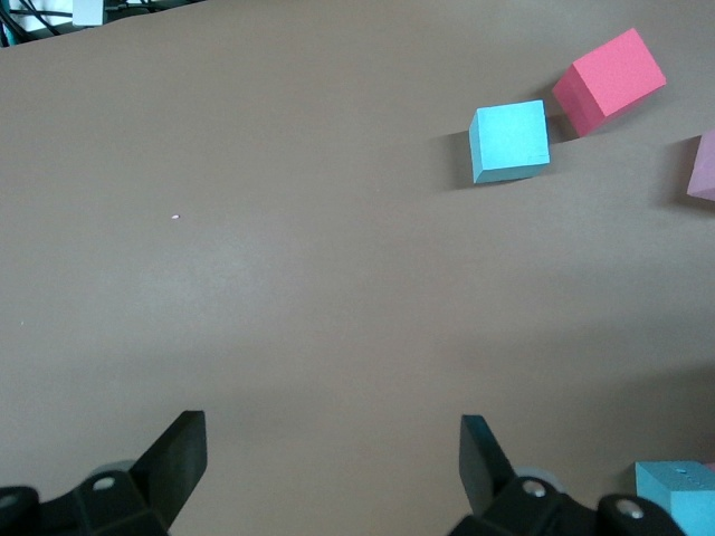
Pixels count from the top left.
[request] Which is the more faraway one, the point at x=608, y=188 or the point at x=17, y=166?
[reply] the point at x=17, y=166
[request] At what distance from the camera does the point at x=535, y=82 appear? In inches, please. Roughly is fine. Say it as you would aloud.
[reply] eighteen inches
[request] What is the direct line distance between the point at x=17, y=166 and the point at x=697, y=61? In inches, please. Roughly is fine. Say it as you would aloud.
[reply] thirty inches
